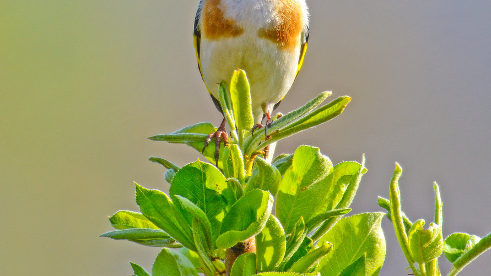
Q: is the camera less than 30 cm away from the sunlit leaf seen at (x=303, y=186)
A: nope
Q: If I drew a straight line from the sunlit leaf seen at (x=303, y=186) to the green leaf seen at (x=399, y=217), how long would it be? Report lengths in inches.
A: 1.8 in
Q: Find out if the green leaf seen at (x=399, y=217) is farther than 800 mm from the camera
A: nope
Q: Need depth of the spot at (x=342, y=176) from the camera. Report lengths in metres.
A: 0.436 m
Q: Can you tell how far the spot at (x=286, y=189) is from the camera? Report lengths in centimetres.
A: 42.9 cm
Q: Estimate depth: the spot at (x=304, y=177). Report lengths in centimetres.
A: 42.6 cm
